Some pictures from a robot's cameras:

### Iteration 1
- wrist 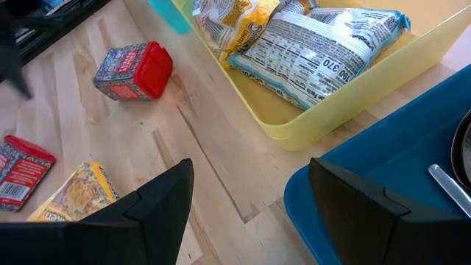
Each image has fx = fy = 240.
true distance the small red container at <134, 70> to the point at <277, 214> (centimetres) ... 22.8
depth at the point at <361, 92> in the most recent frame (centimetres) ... 17.4

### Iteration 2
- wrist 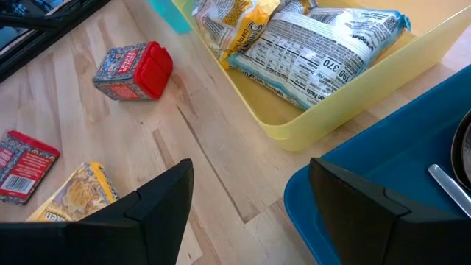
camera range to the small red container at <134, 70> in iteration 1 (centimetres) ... 28.6
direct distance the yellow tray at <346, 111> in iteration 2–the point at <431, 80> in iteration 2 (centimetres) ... 8.7
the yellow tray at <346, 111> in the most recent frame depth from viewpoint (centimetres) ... 18.8
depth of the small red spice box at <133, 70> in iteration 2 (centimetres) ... 28.6
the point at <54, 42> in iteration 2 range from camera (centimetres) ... 52.7
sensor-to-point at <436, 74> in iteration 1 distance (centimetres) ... 20.4
